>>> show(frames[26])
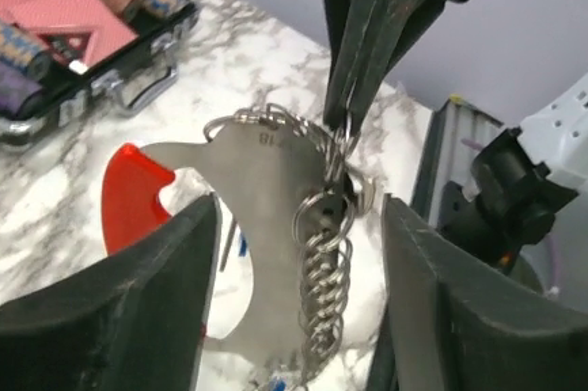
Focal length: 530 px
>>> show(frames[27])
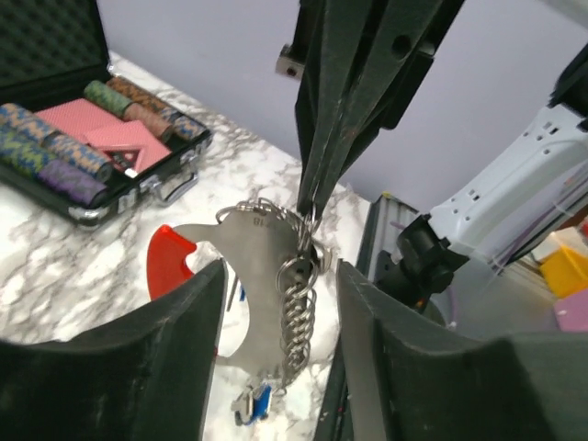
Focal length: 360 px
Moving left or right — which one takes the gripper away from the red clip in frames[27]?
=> Right.
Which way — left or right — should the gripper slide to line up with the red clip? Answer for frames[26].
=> Left.
